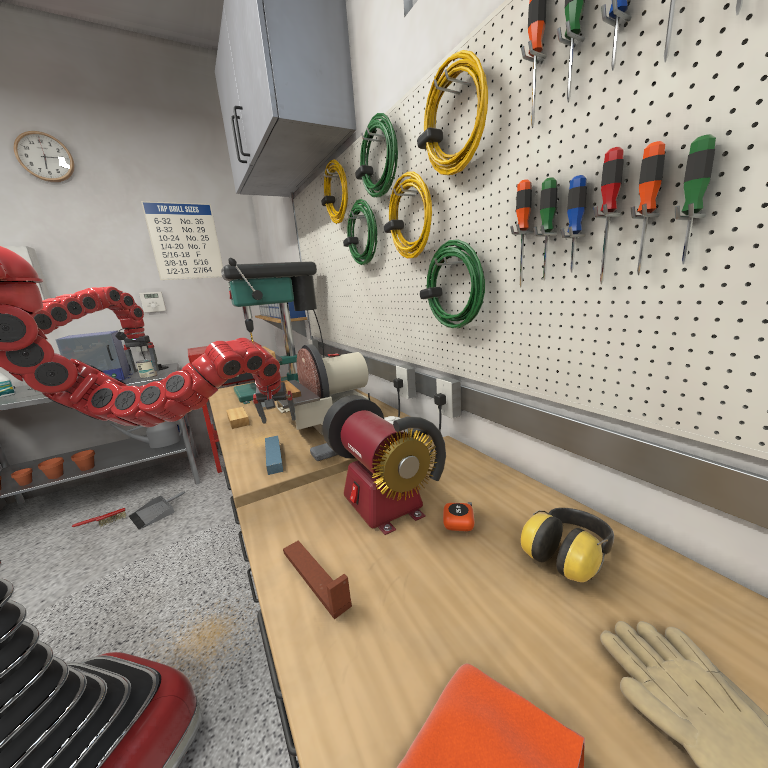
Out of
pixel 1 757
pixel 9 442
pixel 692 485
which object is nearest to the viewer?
pixel 692 485

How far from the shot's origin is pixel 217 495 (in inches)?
100.96

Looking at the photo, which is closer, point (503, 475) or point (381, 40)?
point (503, 475)

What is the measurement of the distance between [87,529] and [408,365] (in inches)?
99.16

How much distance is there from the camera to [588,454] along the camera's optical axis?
0.744 metres

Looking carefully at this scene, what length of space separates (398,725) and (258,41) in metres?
1.783

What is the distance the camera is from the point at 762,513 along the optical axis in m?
0.518

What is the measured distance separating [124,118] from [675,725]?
392.2 centimetres

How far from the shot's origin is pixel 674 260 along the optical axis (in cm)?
54.9

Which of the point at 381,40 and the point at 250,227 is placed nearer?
the point at 381,40

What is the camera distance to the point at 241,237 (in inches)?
121.45

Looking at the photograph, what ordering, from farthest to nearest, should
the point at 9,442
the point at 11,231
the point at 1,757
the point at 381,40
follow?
the point at 9,442
the point at 11,231
the point at 381,40
the point at 1,757

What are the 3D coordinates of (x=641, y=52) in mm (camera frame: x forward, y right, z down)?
(543, 409, -527)

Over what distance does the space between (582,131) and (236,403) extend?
166.9 centimetres

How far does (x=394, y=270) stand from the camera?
1265mm

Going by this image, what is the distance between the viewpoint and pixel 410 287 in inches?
47.16

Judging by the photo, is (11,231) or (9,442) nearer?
(11,231)

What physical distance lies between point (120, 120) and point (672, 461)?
3.775m

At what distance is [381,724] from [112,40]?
13.131 feet

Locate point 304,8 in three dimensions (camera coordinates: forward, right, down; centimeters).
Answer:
(115.1, -26.8, -126.6)

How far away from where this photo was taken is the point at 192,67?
2.678 m

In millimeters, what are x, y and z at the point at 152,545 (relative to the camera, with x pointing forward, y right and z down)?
(2088, -1416, 988)

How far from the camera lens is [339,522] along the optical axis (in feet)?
2.594
